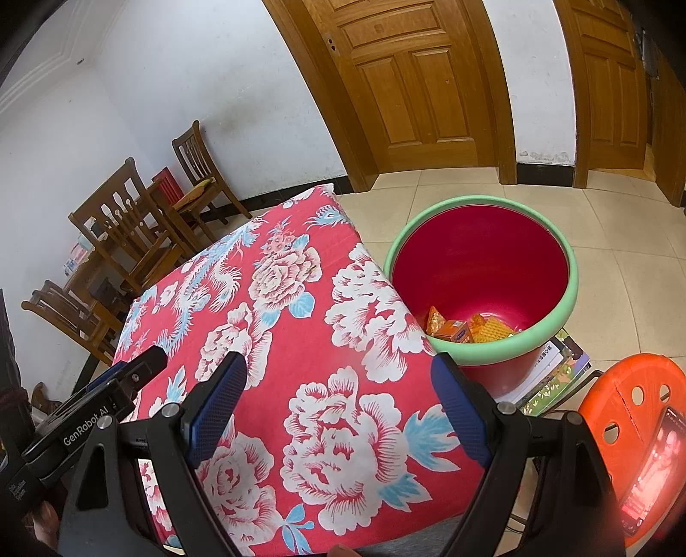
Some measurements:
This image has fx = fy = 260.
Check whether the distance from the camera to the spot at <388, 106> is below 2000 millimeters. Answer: yes
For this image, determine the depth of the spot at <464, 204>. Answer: The camera is 34.3 centimeters from the spot at <464, 204>.
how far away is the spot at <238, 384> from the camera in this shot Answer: 10.3 centimeters from the camera.
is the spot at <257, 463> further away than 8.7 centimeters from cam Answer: yes
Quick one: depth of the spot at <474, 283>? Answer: 42.8 centimeters.
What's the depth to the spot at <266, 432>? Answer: The depth is 20.5 centimeters.
